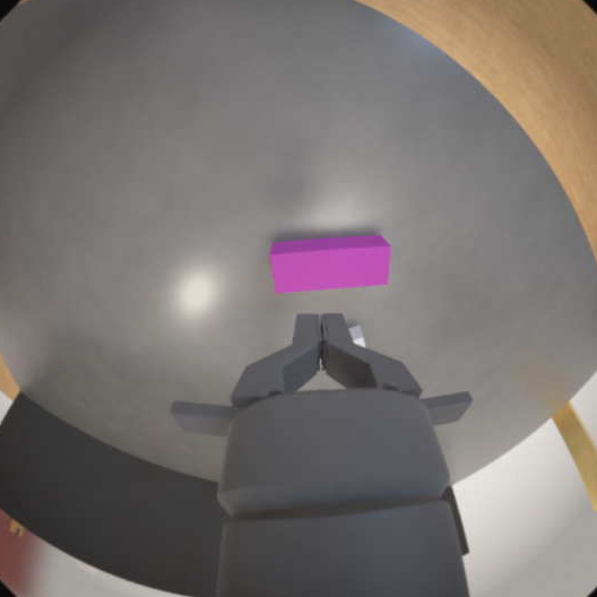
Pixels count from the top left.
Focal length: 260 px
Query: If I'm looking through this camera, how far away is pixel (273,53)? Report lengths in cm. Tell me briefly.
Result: The z-distance from the camera to pixel (273,53) is 14.0 centimetres.
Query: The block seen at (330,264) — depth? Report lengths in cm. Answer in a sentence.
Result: By my estimate, the block seen at (330,264) is 21.5 centimetres from the camera.
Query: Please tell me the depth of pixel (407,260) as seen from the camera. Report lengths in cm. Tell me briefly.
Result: Pixel (407,260) has a depth from the camera of 24.6 centimetres.
